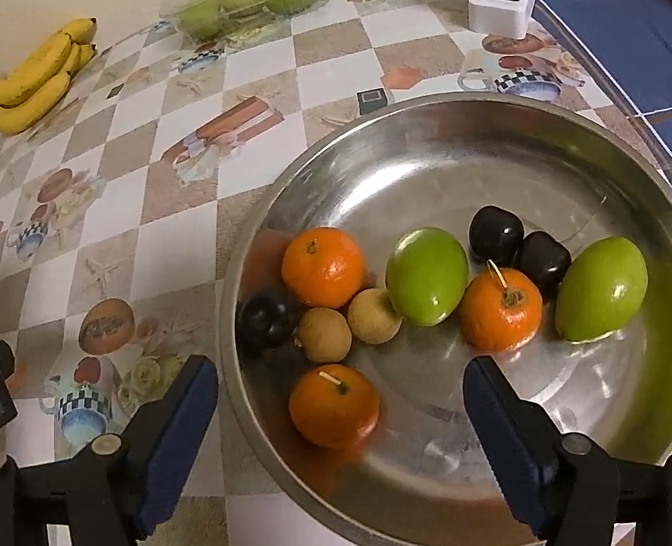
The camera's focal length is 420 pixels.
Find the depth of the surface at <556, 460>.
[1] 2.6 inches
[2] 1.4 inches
[1] 2.6 inches
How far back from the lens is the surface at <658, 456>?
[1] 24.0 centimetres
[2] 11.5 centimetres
[2] 11.5 centimetres
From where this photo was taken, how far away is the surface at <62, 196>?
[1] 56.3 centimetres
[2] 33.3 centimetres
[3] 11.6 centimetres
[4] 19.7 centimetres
[2] 33.3 centimetres
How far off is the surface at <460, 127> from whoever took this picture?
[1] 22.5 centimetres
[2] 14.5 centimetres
[1] 22.5 centimetres
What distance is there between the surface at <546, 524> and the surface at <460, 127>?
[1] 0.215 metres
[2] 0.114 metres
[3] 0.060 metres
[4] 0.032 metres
[1] 0.215 metres
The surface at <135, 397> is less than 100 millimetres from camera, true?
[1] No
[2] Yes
[1] No
